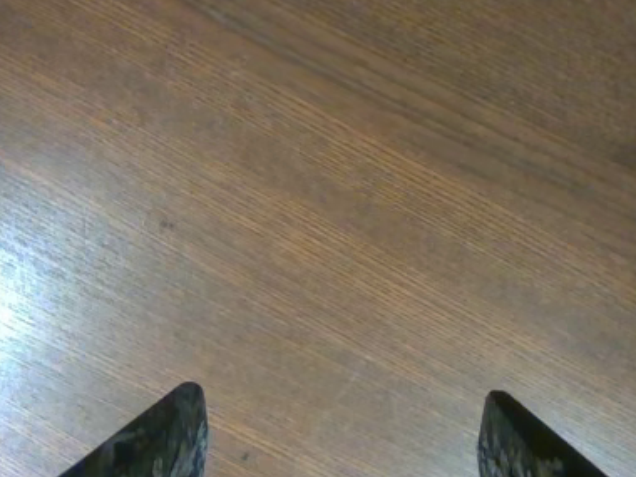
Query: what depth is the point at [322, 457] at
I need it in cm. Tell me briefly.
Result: The camera sees the point at [322, 457] at a depth of 27.9 cm.
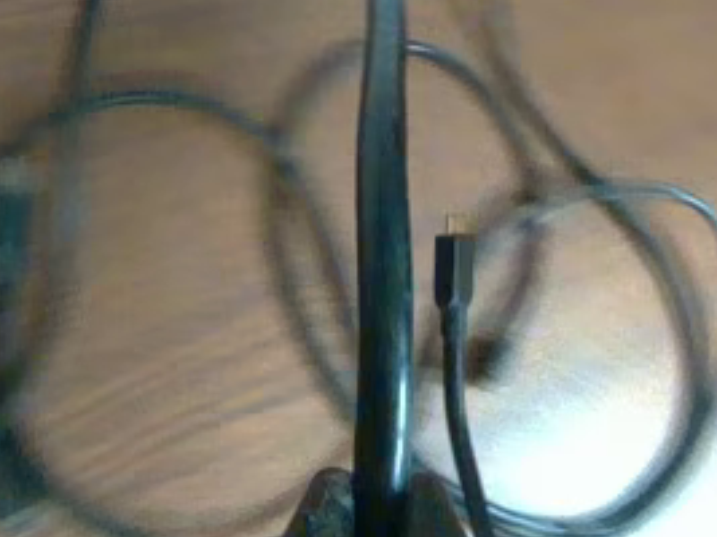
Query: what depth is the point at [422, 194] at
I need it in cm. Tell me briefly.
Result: The camera sees the point at [422, 194] at a depth of 38.6 cm.
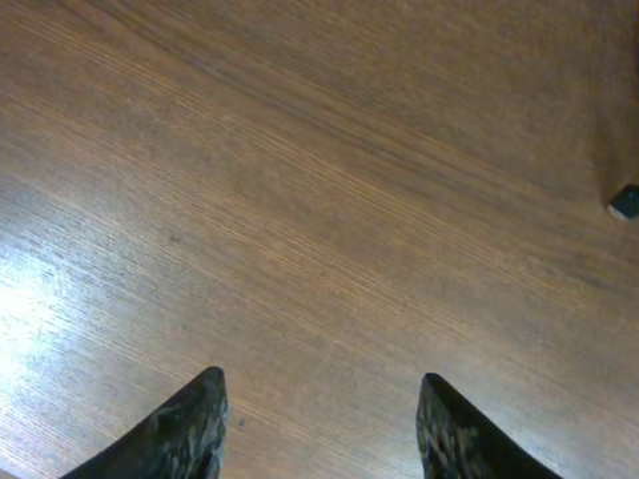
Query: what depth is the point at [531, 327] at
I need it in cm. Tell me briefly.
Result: The camera sees the point at [531, 327] at a depth of 25.2 cm.
